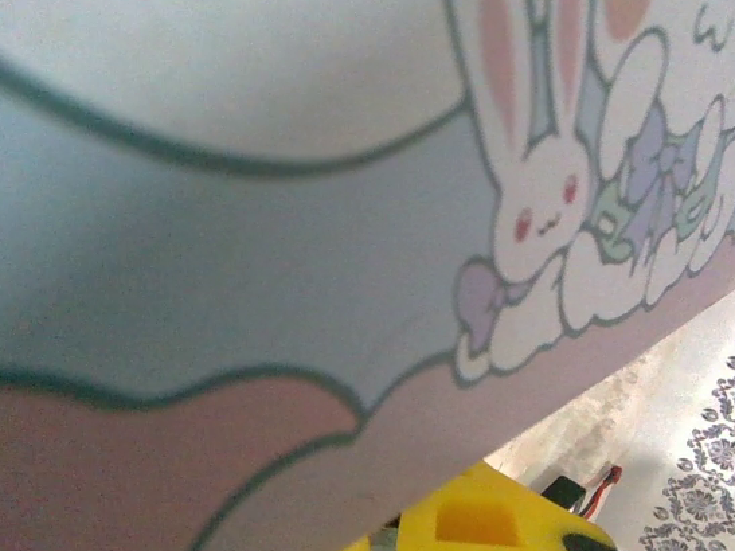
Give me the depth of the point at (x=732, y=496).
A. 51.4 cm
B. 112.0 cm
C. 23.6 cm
A.
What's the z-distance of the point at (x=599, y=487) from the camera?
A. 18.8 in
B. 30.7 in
A.
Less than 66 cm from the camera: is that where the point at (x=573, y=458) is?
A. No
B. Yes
B.
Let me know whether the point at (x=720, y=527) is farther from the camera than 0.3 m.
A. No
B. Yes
B.
